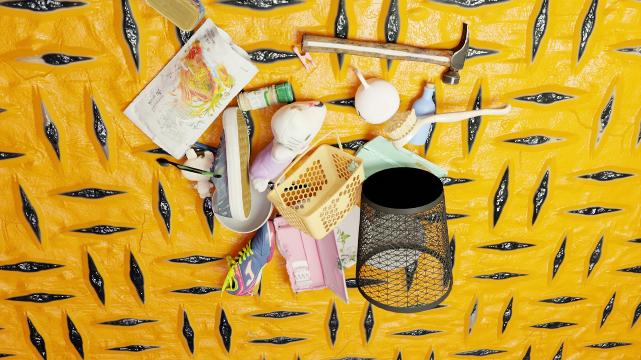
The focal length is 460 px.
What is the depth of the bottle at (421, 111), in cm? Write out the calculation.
Edge pixels: (427, 82), (420, 145)
True span ~ 13.4 cm
Span in the image = sqrt((427 - 420)**2 + (145 - 82)**2) = 63 px
Distance = focal length * true span / span in the image = 460 * 13.4 / 63 = 97.8 cm
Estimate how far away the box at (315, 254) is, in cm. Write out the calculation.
Edge pixels: (276, 216), (348, 302)
True span ~ 26.2 cm
Span in the image = sqrt((348 - 276)**2 + (302 - 216)**2) = 112 px
Distance = focal length * true span / span in the image = 460 * 26.2 / 112 = 107.6 cm
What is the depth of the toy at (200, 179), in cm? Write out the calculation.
Edge pixels: (206, 150), (203, 198)
True span ~ 10.4 cm
Span in the image = sqrt((206 - 203)**2 + (198 - 150)**2) = 48 px
Distance = focal length * true span / span in the image = 460 * 10.4 / 48 = 99.7 cm
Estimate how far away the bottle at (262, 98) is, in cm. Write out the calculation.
Edge pixels: (237, 102), (292, 90)
True span ~ 11.5 cm
Span in the image = sqrt((292 - 237)**2 + (102 - 90)**2) = 56 px
Distance = focal length * true span / span in the image = 460 * 11.5 / 56 = 94.5 cm
